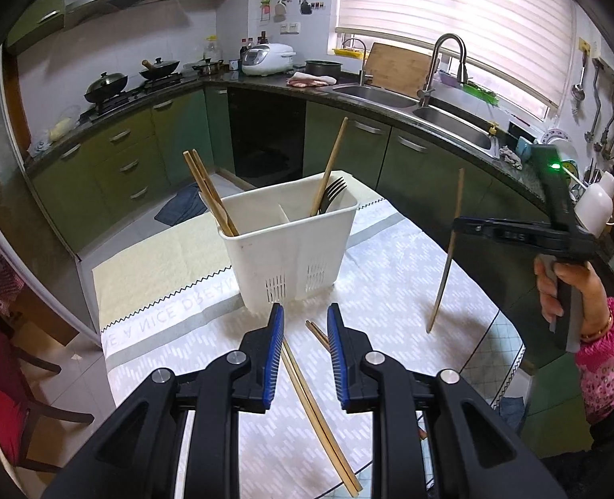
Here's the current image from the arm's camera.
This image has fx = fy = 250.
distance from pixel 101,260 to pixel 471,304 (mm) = 1866
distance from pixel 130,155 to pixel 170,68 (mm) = 691
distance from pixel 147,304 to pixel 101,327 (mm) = 100
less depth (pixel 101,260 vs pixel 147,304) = pixel 147,304
